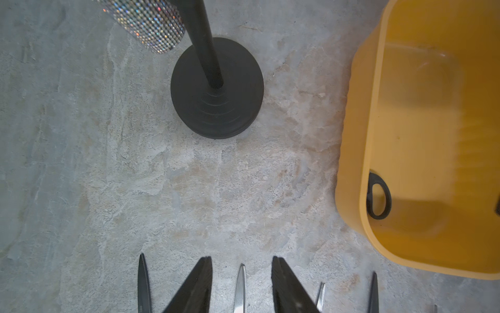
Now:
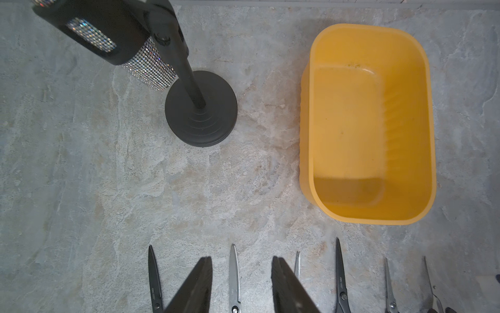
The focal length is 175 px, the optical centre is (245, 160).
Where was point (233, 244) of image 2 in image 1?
[242, 264]
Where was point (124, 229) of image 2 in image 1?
[112, 230]
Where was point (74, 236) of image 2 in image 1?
[53, 232]
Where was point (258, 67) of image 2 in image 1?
[295, 41]
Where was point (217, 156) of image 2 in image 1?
[232, 152]
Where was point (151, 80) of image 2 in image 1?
[145, 34]
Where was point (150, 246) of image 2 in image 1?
[142, 254]
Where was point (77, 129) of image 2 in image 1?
[62, 101]
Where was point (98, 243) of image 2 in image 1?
[81, 243]
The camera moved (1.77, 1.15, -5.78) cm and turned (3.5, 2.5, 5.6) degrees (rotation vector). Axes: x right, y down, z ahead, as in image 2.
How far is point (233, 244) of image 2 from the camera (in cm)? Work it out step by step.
Same point in image 1: (242, 264)
Lens distortion: small, but non-square pixels can throw off triangulation
Depth by eye ≈ 25.5 cm
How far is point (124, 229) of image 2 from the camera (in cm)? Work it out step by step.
Same point in image 1: (112, 230)
Lens distortion: small
With the camera's turn undone = (112, 230) rotated by (-3.5, -2.5, -5.6) degrees = (104, 259)
Shift in y = 259 - 229 = 30 px
Pixels from centre = 259 - 160 = 99 px
Depth = (focal length · move down - pixels from centre · move ahead) / shift = (175 · 1.15 - 99 · (-5.78)) / 30 = (201.25 - (-572.22)) / 30 = 773.47 / 30 = 25.8 cm
